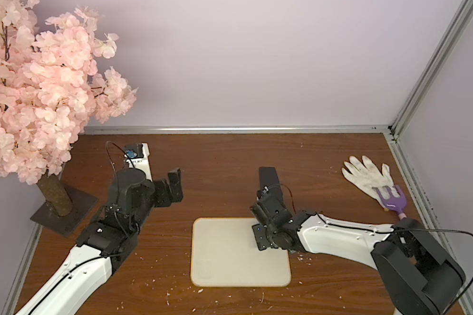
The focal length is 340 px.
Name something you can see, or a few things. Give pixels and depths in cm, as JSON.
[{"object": "dark metal tree base plate", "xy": [45, 216], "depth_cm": 102.4}, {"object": "white work glove", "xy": [361, 175], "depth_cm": 110.3}, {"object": "pink cherry blossom tree", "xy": [39, 81], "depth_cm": 65.2}]
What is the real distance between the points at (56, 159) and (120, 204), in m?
0.242
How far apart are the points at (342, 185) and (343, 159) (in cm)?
10.0
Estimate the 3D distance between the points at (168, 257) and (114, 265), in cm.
38.0
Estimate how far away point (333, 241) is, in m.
0.605
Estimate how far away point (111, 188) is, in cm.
57.4
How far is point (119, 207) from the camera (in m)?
0.587
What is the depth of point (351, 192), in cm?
107.9
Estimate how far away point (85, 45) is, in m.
0.644
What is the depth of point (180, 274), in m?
0.905
